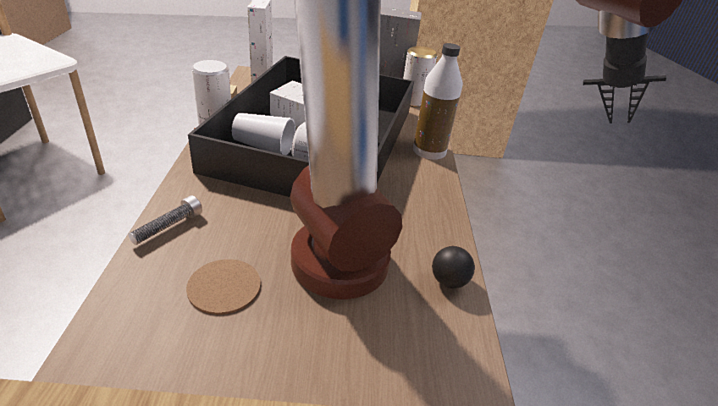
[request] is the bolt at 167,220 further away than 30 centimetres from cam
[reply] yes
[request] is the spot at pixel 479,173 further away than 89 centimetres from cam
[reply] yes
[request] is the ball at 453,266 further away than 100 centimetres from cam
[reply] no
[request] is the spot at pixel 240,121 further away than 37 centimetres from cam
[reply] yes
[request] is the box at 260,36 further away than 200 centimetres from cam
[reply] no
